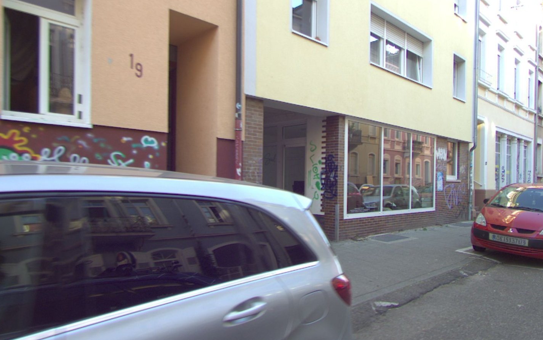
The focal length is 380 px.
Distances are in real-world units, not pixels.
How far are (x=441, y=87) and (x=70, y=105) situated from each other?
10953mm

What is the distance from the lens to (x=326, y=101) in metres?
8.17

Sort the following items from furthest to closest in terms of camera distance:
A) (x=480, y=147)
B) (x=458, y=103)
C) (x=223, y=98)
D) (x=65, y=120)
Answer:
(x=480, y=147) > (x=458, y=103) > (x=223, y=98) > (x=65, y=120)

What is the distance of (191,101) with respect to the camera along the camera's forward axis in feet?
22.2

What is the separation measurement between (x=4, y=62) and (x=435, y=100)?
11.2 meters

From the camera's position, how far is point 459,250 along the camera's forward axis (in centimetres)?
814

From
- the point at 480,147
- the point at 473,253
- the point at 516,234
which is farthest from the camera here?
the point at 480,147

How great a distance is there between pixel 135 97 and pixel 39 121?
50.6 inches

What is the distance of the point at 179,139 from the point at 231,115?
1320 mm

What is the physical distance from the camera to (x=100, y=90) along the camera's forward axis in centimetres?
485

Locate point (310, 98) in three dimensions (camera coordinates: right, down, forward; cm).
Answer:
(77, -139, 781)

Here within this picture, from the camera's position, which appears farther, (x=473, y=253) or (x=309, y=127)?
(x=309, y=127)

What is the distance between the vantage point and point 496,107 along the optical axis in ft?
54.2

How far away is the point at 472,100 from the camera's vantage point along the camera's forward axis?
559 inches

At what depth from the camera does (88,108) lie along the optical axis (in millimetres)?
4816

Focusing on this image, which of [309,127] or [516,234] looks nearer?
[516,234]

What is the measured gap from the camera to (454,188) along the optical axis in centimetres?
1338

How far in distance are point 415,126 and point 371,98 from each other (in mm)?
2378

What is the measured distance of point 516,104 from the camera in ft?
60.7

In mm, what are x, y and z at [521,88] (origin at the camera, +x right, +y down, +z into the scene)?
(12182, -3821, 19391)

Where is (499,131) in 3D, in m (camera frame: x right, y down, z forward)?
(10.03, -1.64, 17.41)

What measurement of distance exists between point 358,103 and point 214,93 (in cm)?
407

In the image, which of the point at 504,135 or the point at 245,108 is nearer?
the point at 245,108
